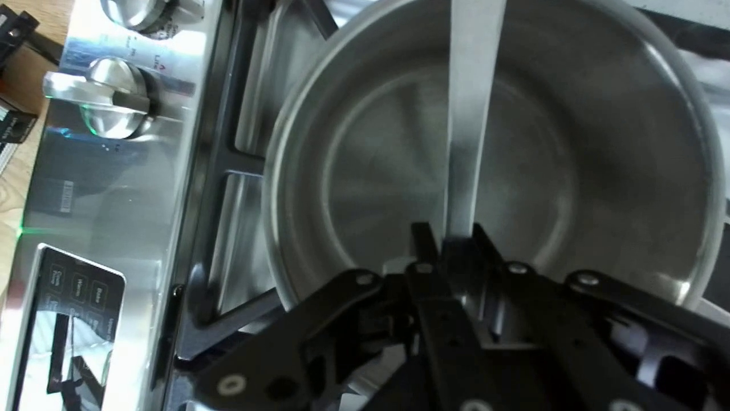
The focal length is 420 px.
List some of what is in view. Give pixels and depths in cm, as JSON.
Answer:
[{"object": "shiny cylindrical stainless-steel pot", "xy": [299, 170], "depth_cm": 19.5}]

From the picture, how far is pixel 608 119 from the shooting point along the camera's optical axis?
0.19 meters

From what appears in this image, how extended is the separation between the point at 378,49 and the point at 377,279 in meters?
0.10

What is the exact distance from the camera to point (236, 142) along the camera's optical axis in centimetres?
26.3

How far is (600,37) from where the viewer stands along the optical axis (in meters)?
0.17

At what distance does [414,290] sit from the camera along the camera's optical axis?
4.57 inches

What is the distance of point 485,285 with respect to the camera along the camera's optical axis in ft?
0.46

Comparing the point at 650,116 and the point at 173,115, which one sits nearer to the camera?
the point at 650,116

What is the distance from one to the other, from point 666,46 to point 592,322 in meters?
0.11

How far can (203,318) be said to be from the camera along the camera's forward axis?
276mm

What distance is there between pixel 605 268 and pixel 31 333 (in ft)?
1.27

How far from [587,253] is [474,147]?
0.389 ft

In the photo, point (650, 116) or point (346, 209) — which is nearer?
point (650, 116)

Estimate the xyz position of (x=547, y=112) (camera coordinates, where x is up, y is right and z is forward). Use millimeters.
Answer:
(51, 95, 223)

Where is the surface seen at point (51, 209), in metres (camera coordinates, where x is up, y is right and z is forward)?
(-0.002, -0.229, 0.302)

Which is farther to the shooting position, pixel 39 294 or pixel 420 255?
pixel 39 294

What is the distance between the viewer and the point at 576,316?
98mm

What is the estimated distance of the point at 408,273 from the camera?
0.13 m
